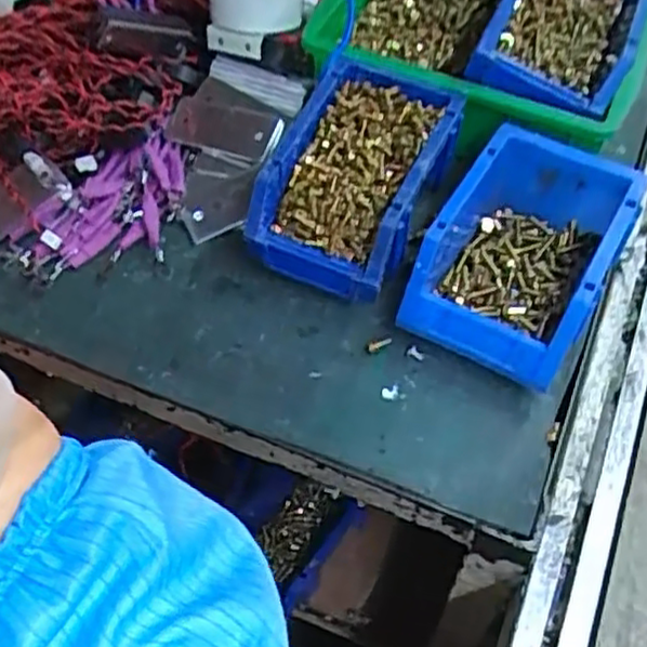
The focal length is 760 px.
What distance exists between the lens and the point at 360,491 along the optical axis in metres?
0.478

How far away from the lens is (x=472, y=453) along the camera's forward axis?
0.475 meters

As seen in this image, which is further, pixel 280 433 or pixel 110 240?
pixel 110 240

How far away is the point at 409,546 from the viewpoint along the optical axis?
77.2 centimetres

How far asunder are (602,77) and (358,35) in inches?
7.69

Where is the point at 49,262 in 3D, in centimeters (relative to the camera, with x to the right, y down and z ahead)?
(-19.7, -4.4, 55.1)

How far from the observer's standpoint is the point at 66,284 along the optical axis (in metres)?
0.554

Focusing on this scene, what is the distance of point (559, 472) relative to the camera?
0.480 metres

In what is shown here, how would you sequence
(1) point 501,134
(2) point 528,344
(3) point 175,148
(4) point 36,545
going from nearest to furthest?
(4) point 36,545 → (2) point 528,344 → (1) point 501,134 → (3) point 175,148

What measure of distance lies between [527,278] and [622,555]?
0.617 feet

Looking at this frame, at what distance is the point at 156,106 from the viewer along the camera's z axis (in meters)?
0.569

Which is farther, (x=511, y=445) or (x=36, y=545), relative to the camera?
(x=511, y=445)

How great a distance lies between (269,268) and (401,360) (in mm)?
112

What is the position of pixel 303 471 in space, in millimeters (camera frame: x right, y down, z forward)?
(-13, 94, 485)

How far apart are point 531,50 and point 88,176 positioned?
1.178ft

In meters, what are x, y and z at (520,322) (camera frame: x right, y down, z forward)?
(0.130, 0.000, 0.502)

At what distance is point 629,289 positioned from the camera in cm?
57.6

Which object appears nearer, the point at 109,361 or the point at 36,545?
the point at 36,545

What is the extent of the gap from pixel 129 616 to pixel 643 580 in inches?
13.54

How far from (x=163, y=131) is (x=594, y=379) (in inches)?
14.75

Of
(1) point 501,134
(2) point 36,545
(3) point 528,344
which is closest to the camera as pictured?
(2) point 36,545

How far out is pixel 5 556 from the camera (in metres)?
0.207

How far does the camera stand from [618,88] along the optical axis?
1.837 feet
